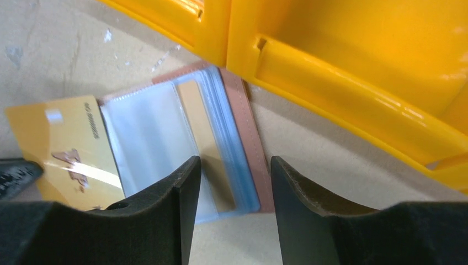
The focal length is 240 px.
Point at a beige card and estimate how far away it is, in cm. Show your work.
Location: (57, 127)
Opposite edges: (38, 163), (108, 142)
Size in the image = √((108 - 38)² + (163 - 142)²) = 73 px
Actual size ≈ 5.2 cm
Depth = focal length × actual size / size in the image = 240 × 5.2 / 73 = 17.1 cm
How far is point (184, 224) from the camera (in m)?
0.098
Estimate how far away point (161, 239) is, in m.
0.070
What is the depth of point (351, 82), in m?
0.095
